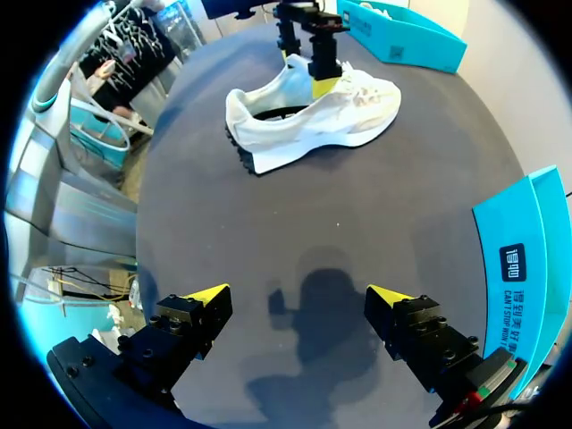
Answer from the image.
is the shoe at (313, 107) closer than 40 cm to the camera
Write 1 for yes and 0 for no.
1
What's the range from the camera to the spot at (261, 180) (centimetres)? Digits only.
27.5
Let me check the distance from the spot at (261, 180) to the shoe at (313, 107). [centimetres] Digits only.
13.2
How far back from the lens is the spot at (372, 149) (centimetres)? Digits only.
26.4
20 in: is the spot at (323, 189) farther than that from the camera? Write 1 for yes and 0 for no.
0
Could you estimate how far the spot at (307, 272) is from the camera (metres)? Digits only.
0.236
